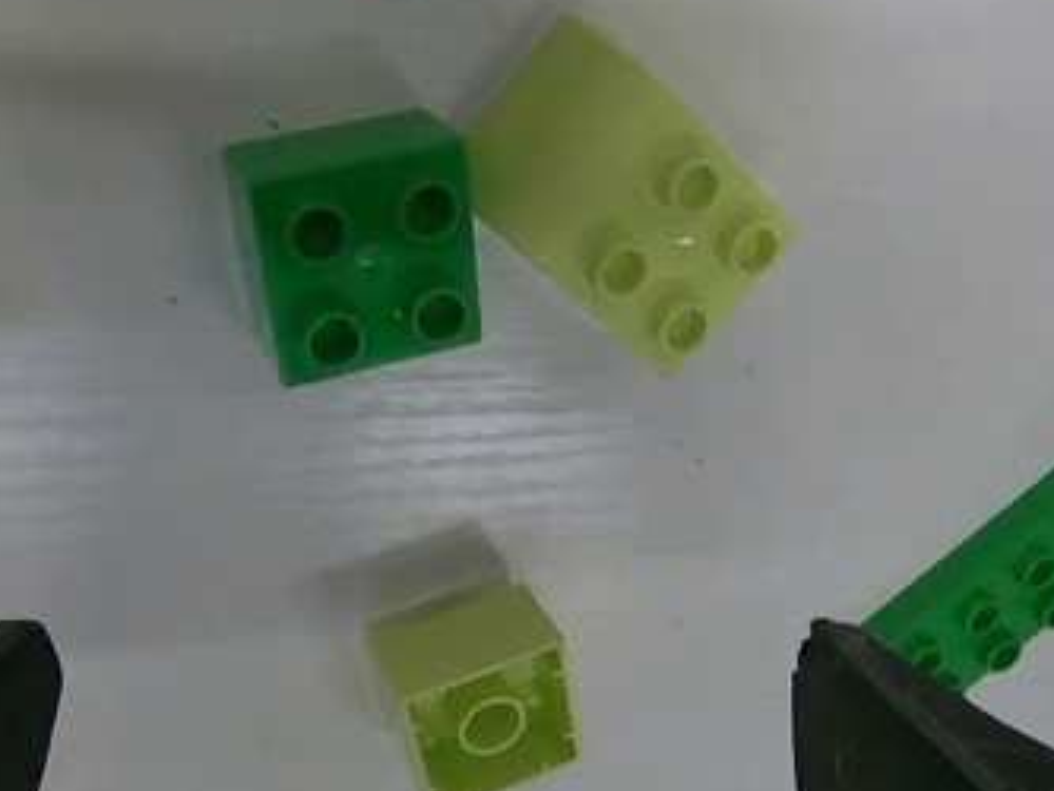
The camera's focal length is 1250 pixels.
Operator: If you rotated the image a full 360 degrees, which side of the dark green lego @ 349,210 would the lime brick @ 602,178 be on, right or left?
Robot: Right
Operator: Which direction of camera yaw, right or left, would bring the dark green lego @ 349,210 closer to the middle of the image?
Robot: Left
